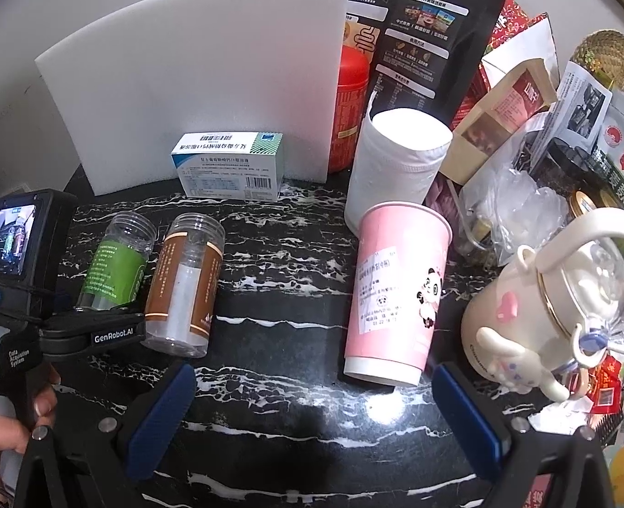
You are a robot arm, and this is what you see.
- Checking: how far is point (x=337, y=228) from my camera right now?
- The depth is 31.8 centimetres.
- What is the distance between the camera and the pink paper cup at (x=395, y=291)?
- The camera is 19.8 centimetres from the pink paper cup at (x=395, y=291).
- The cream kettle at (x=553, y=302) — depth?
- Somewhere near 13.3 centimetres.
- Let me know whether the white foam board at (x=195, y=77) is farther from the camera than 9.5 centimetres.
- yes
- Work out how far the white roll at (x=395, y=169) is from the camera's viewpoint.
- Close to 21.7 centimetres.
